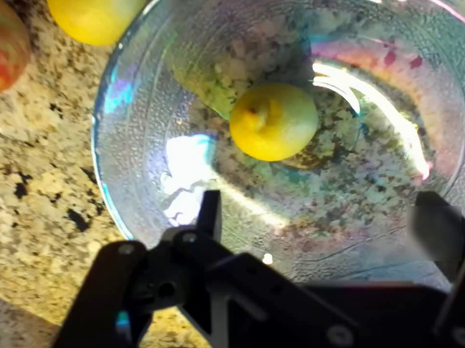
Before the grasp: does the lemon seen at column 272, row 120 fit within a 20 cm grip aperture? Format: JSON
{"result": true}

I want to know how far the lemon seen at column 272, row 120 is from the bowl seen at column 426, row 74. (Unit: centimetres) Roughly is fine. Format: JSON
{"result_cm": 13}

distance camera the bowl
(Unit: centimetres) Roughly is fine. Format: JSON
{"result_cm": 28}

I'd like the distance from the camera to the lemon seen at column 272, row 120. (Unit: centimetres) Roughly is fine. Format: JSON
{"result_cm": 25}

